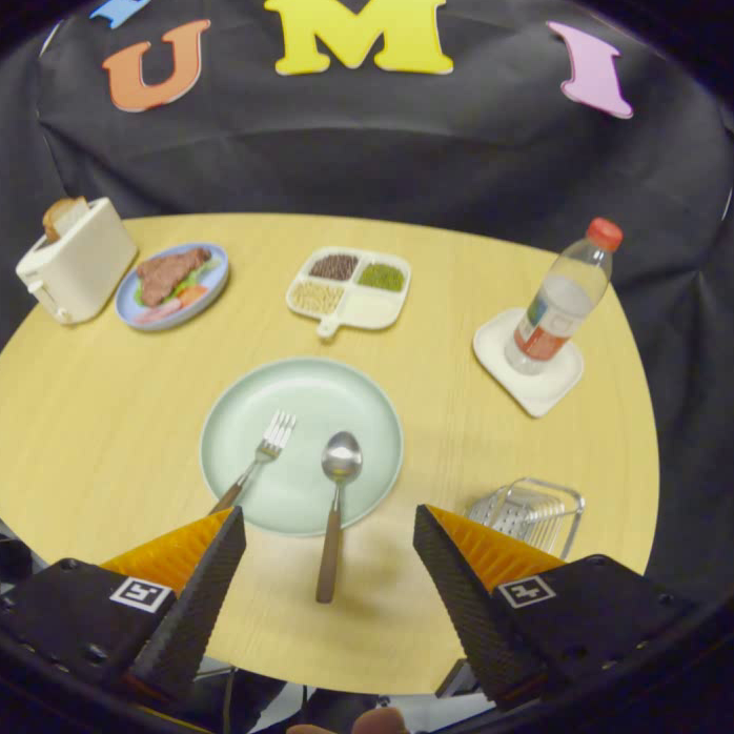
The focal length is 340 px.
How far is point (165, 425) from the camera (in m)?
0.347
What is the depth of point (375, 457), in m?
0.316
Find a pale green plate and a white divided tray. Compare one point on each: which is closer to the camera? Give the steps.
Pale green plate: pixel (308, 392), depth: about 36.8 cm
White divided tray: pixel (385, 313), depth: about 43.6 cm
Comparison: 36.8 < 43.6
Closer to the camera: pale green plate
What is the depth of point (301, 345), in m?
0.420
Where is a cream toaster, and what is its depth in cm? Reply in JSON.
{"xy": [77, 263], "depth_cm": 37.1}
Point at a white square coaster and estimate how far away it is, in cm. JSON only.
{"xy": [529, 382], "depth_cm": 36.6}
